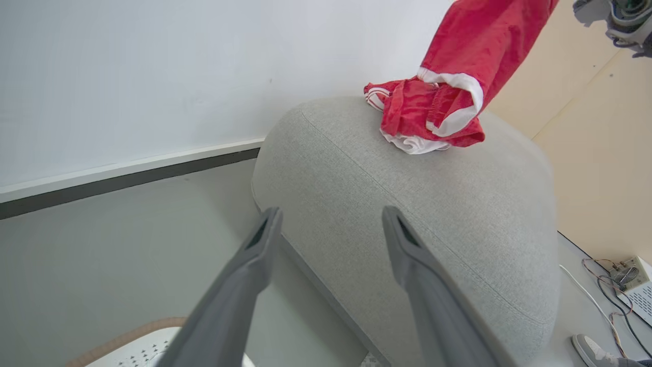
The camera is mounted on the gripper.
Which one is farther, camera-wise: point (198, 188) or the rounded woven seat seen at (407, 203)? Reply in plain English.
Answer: In this photo, of point (198, 188) and the rounded woven seat seen at (407, 203), the more distant one is point (198, 188).
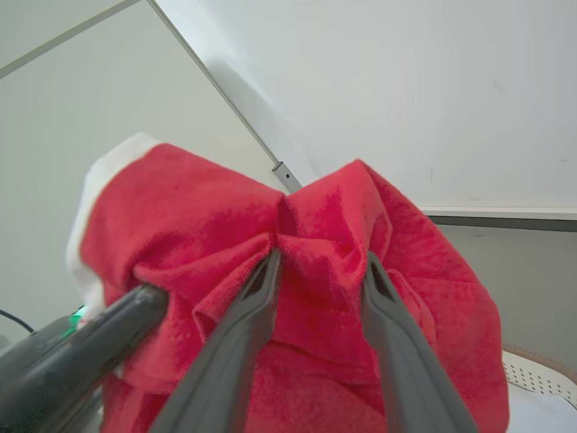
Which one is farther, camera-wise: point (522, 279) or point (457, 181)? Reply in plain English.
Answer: In this photo, of point (522, 279) and point (457, 181), the more distant one is point (457, 181).
